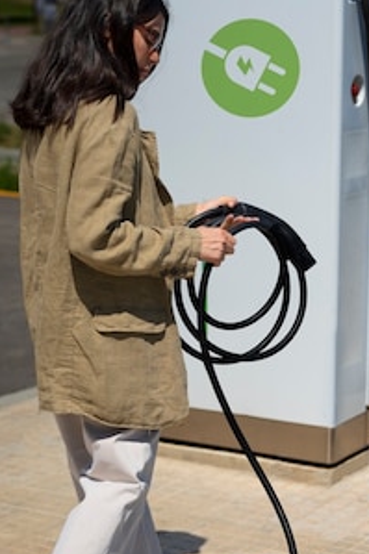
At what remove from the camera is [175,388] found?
13.7ft

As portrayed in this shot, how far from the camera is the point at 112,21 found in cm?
408

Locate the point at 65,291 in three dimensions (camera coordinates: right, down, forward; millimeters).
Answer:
(-295, 37, 4104)

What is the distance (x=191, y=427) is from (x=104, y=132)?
2702 millimetres

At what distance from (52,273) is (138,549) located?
2.69 ft

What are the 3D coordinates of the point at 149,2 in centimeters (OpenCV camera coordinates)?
(-9, -68, 410)

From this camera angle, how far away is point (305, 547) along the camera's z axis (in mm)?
5501

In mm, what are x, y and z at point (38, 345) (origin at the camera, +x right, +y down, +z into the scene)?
(-373, 175, 4189)

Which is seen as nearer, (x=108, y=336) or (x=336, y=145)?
(x=108, y=336)

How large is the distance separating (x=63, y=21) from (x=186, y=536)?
2.13 metres

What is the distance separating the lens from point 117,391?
4074 mm

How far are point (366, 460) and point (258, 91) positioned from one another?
1.51 m

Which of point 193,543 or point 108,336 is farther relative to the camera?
point 193,543

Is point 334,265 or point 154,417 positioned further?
point 334,265

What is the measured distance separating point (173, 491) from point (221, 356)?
4.84 feet

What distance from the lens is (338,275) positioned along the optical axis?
6087mm

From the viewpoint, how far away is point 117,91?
4.06m

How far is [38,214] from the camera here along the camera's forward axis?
415cm

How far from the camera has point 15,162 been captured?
17592 millimetres

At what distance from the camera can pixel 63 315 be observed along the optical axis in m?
4.11

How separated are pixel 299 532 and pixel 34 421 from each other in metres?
1.81
